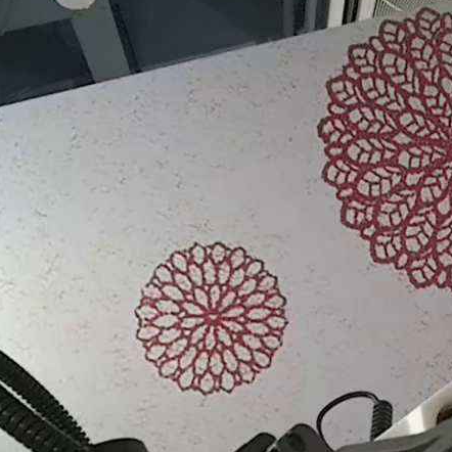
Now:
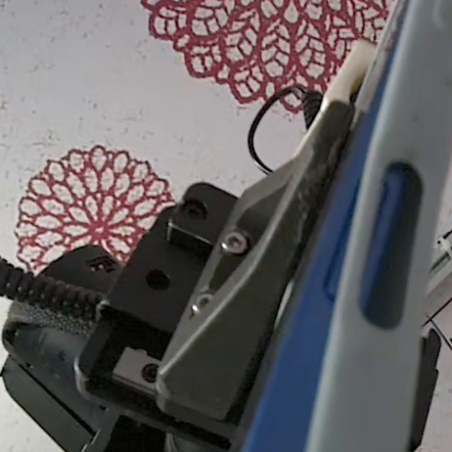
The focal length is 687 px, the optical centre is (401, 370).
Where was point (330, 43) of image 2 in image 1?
out of view
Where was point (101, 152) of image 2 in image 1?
[241, 254]
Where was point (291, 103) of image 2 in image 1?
[416, 279]
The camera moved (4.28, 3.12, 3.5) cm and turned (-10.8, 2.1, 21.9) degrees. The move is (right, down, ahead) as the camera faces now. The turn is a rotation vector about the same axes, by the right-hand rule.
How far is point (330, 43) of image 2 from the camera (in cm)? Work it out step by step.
Match in image 1: out of view, so can't triangulate
Depth by eye ≈ 79.9 cm
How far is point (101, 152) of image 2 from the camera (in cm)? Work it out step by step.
Match in image 1: (241, 254)
Lens distortion: small, but non-square pixels can throw off triangulation
Depth by eye ≈ 74.7 cm
